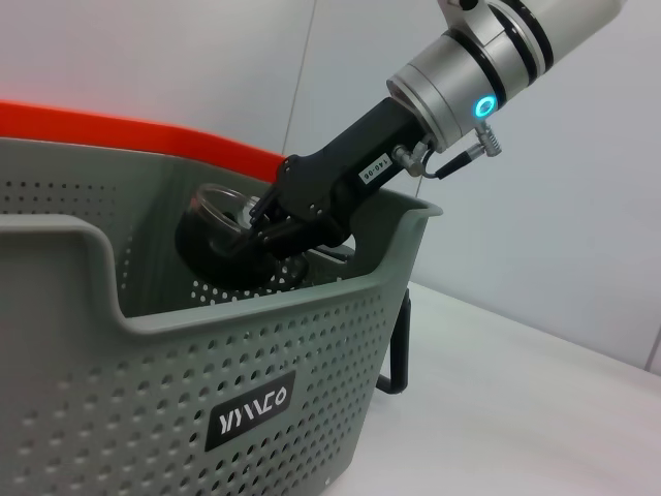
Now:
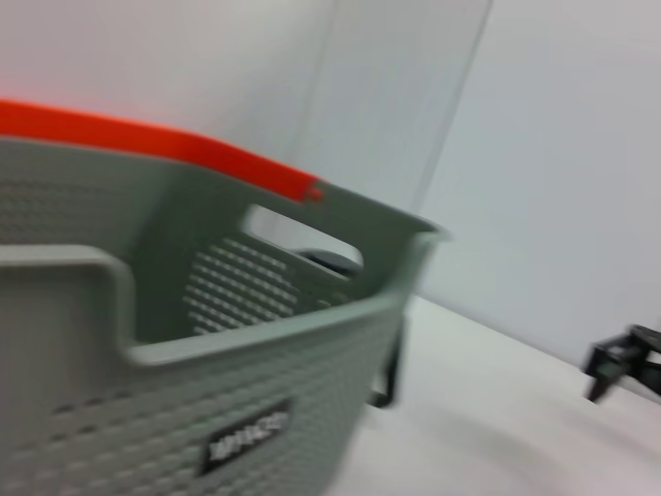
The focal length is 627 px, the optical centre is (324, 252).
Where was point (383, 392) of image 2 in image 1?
[389, 376]
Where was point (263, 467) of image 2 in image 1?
[271, 443]
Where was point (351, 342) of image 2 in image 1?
[350, 317]
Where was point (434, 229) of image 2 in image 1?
[425, 206]
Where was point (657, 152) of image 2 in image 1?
[650, 125]
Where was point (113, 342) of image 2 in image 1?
[108, 310]
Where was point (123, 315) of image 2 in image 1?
[116, 283]
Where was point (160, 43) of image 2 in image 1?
[147, 46]
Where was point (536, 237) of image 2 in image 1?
[536, 219]
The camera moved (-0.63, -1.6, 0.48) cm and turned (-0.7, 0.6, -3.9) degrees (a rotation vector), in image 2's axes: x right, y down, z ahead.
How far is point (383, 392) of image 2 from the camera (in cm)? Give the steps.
In image 1: (389, 376)
Lens distortion: small
Corrected for the turn = (389, 376) rotated by (0.7, -0.6, 3.9) degrees = (374, 372)
Disparity in y = 372 - 392 = -20 px
Pixels from centre = 372 - 252 = 120 px
Depth = (focal length · move down - pixels from centre · move ahead) / disparity = (627 · (-1.6) - 120 · 0.48) / (-20) = (-1003.2 - 57.6) / (-20) = -1060.8 / (-20) = 53.0 cm
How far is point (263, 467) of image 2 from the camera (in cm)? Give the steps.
In image 1: (271, 443)
Lens distortion: small
Corrected for the turn = (271, 443) rotated by (0.7, -0.6, 3.9) degrees = (252, 431)
Disparity in y = 431 - 467 = -36 px
Pixels from centre = 431 - 252 = 179 px
Depth = (focal length · move down - pixels from centre · move ahead) / disparity = (627 · (-1.6) - 179 · 0.48) / (-36) = (-1003.2 - 85.92) / (-36) = -1089.12 / (-36) = 30.3 cm
